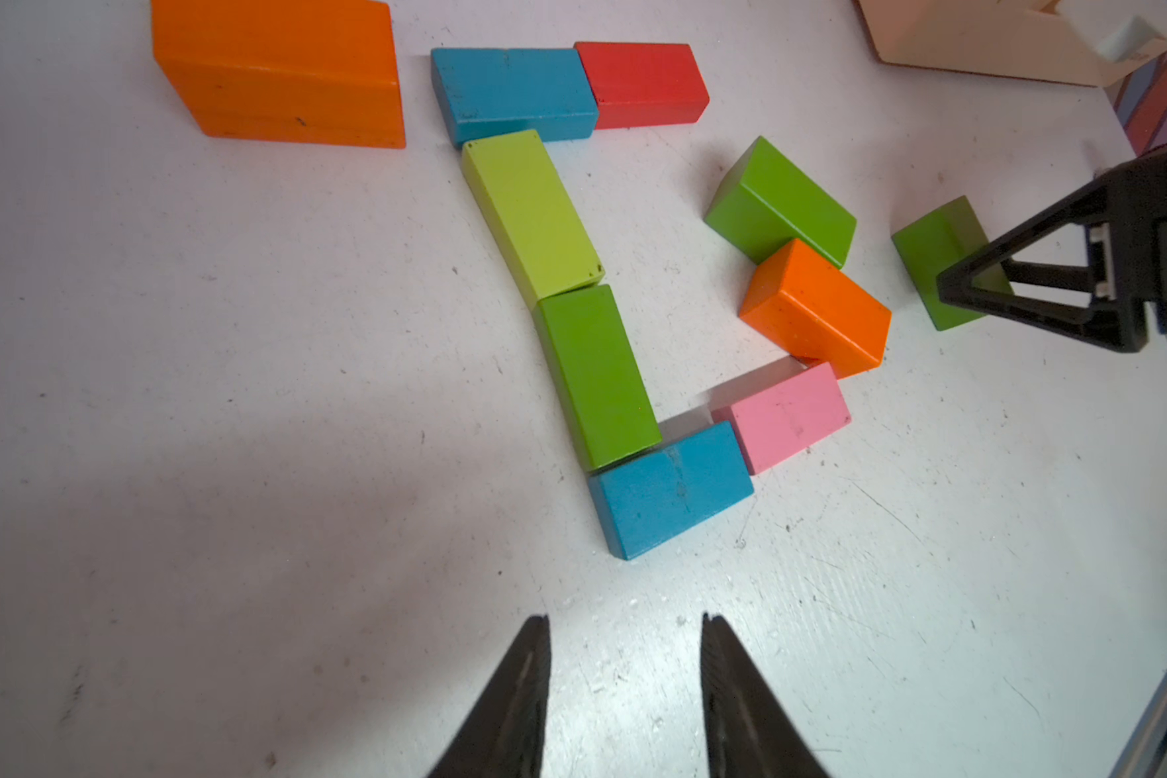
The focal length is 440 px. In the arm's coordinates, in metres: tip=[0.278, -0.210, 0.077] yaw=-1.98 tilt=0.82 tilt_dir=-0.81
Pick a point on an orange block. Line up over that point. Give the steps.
Orange block: pixel (817, 303)
Where the gripper would land: (551, 597)
Gap right in the image ≈ 0.102 m
Gap up in the image ≈ 0.105 m
Image right, in the arm's axes = (cos(yaw), sin(yaw)) = (cos(-1.98), sin(-1.98)) = (-0.398, -0.917)
Image up, in the arm's axes = (-sin(yaw), cos(yaw)) = (0.917, -0.398)
Move = gap right · image right + gap up · image up = 0.102 · (-0.398, -0.917) + 0.105 · (0.917, -0.398) = (0.056, -0.135) m
Target = tip + move = (0.278, -0.210) + (0.056, -0.135) = (0.334, -0.345) m
Distance to move = √(0.056² + (-0.135)²) = 0.146 m
Lined up to begin with (within 0.02 m)? 0.146 ≥ 0.02, so no
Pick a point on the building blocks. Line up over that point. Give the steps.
Building blocks: pixel (596, 371)
Where the gripper would land: (551, 597)
Gap right in the image ≈ 0.010 m
Gap up in the image ≈ 0.073 m
Image right, in the arm's axes = (cos(yaw), sin(yaw)) = (cos(-1.98), sin(-1.98)) = (-0.398, -0.917)
Image up, in the arm's axes = (-sin(yaw), cos(yaw)) = (0.917, -0.398)
Move = gap right · image right + gap up · image up = 0.010 · (-0.398, -0.917) + 0.073 · (0.917, -0.398) = (0.063, -0.038) m
Target = tip + move = (0.278, -0.210) + (0.063, -0.038) = (0.341, -0.248) m
Distance to move = √(0.063² + (-0.038)²) = 0.074 m
Lined up to begin with (within 0.02 m)? 0.074 ≥ 0.02, so no
